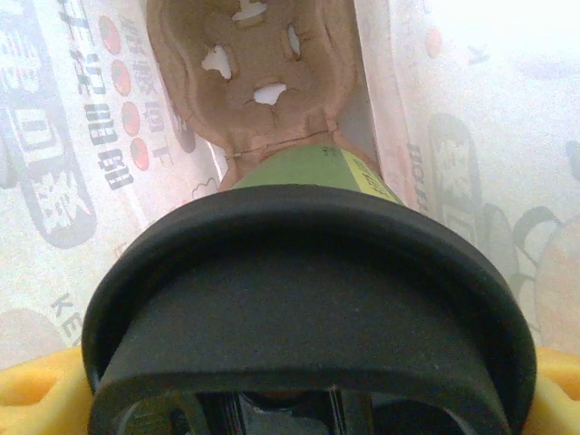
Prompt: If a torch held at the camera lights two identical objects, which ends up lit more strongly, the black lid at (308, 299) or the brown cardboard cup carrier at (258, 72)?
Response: the black lid

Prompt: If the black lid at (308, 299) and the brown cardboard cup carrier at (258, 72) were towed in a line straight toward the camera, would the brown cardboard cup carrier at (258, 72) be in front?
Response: no

